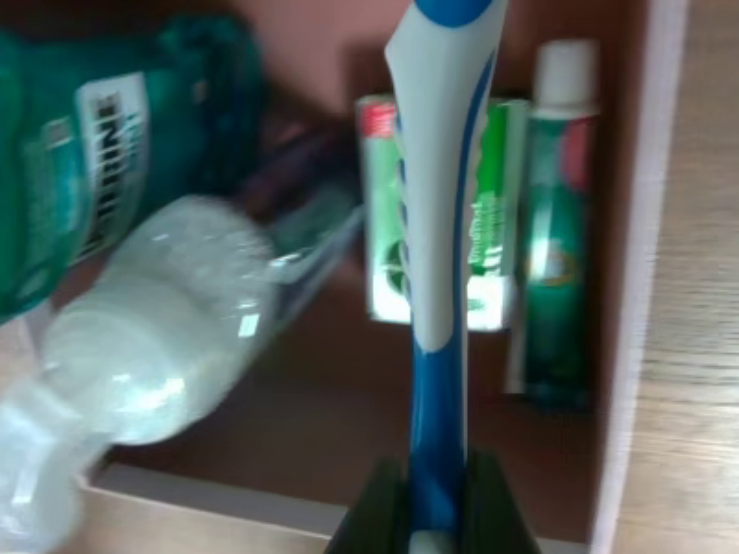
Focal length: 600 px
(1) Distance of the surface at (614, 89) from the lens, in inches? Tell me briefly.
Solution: About 7.8in from the camera.
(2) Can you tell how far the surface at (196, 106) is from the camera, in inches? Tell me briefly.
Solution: Roughly 8.0in.
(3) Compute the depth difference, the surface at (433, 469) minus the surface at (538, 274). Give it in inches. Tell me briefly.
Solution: That's about -5.4in.
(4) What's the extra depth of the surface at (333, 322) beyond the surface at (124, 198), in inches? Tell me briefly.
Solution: Close to 3.8in.
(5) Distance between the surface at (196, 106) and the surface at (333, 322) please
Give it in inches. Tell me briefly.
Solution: I'd say 4.6in.
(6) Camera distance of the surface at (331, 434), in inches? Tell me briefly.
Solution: Roughly 10.2in.
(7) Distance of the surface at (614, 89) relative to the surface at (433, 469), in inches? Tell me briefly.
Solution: Estimated: 6.6in.
